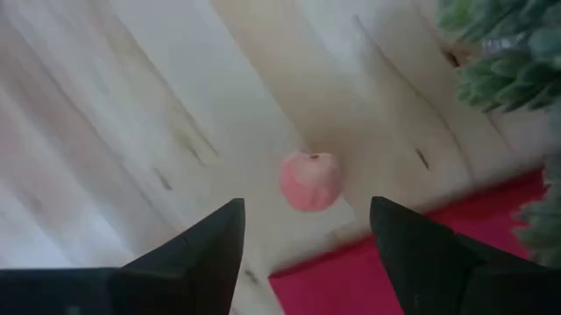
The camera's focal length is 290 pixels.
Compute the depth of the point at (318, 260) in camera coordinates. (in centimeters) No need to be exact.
Close to 16cm.
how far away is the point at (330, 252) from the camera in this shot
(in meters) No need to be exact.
Close to 0.16m.
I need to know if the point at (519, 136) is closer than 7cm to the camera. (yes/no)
no
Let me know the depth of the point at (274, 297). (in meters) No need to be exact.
About 0.17m.
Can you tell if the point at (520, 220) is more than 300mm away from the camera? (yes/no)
no
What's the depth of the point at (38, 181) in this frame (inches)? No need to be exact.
Depth: 7in.
